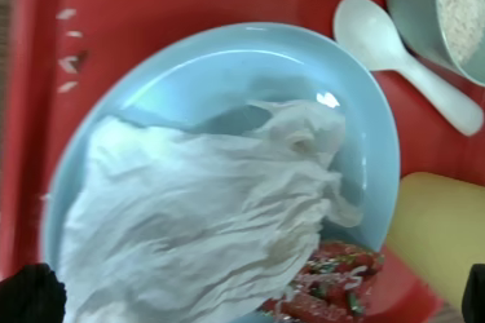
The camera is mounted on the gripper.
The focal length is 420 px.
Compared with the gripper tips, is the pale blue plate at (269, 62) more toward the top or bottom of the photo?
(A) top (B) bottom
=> (A) top
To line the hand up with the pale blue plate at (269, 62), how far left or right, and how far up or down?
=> 4 millimetres right / 17 millimetres up
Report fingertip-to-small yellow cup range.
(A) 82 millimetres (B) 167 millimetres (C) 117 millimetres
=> (B) 167 millimetres
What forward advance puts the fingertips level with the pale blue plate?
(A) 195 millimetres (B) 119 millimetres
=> (B) 119 millimetres
